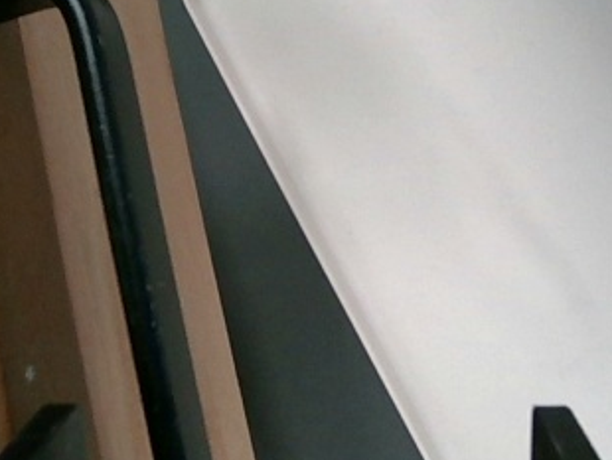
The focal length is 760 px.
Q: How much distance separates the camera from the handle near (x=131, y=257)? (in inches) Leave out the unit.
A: 5.7
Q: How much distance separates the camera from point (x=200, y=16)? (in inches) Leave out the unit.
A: 16.9
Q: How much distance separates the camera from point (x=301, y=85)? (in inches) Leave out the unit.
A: 16.4
